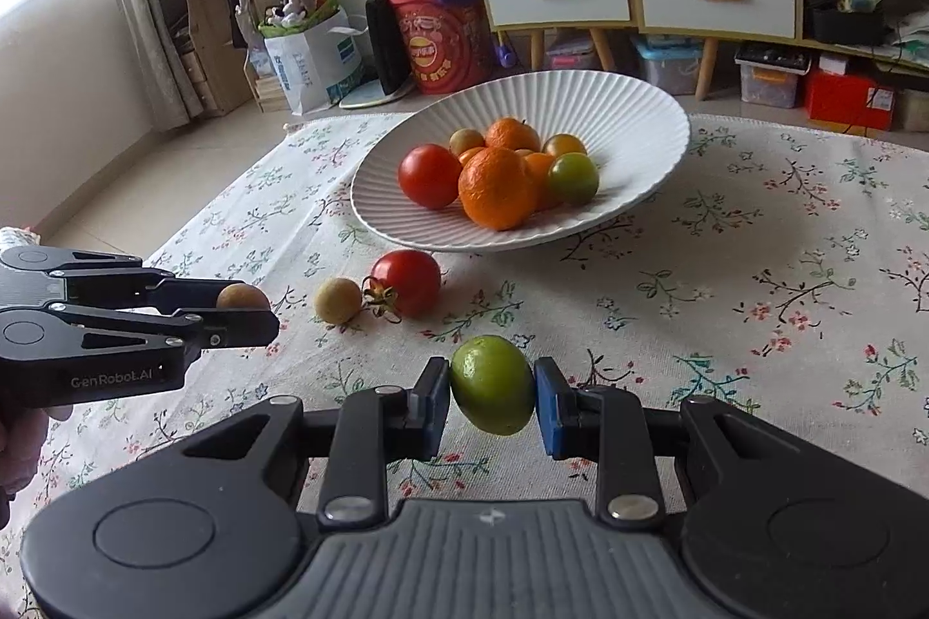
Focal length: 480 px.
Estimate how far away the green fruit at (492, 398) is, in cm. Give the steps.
True span ≈ 2.8 cm
Opposite edges: (492, 335), (492, 434)
Span in pixels = 434 - 335 = 99 px
Distance = focal length * true span / span in pixels = 480 * 2.8 / 99 = 13.6 cm
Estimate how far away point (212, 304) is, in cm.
21.3
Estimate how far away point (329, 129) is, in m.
0.493
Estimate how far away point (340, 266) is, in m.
0.296
